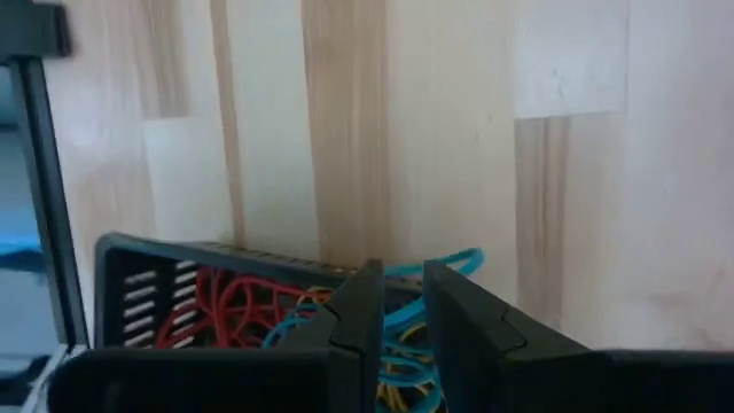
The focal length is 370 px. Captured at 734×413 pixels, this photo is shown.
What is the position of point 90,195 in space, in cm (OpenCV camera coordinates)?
(-15.0, -0.7, 19.8)

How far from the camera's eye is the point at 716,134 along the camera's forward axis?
0.480ft

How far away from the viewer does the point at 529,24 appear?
0.500 ft

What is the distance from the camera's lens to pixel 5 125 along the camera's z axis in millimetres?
201

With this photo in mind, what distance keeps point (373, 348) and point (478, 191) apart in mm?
107

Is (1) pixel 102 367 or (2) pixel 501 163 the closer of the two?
(1) pixel 102 367

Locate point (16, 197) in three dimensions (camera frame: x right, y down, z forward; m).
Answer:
(-0.196, -0.006, 0.206)

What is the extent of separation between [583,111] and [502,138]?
33mm

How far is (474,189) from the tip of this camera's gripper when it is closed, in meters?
0.072

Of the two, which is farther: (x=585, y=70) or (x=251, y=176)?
(x=251, y=176)

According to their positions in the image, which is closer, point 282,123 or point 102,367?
point 102,367

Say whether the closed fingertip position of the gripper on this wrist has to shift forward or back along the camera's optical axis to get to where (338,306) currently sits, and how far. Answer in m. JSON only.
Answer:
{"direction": "back", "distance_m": 0.035}

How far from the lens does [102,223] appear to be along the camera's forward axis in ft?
0.653

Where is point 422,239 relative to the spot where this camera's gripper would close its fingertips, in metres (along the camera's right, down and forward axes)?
(0.014, -0.005, 0.062)

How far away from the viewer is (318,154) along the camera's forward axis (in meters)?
0.174

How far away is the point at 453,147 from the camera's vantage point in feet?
0.538

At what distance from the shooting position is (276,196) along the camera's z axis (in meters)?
0.181

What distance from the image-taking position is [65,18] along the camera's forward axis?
0.611ft

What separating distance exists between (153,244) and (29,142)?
0.436ft

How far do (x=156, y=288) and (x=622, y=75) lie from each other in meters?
0.214

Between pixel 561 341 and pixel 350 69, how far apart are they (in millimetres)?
141

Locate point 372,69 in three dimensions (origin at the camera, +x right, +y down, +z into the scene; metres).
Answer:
(0.001, -0.062, 0.165)

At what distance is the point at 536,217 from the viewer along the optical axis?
0.531 ft

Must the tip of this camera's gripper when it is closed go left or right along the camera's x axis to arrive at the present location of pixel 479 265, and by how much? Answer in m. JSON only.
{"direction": "right", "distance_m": 0.040}

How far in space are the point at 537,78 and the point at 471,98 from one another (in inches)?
1.07
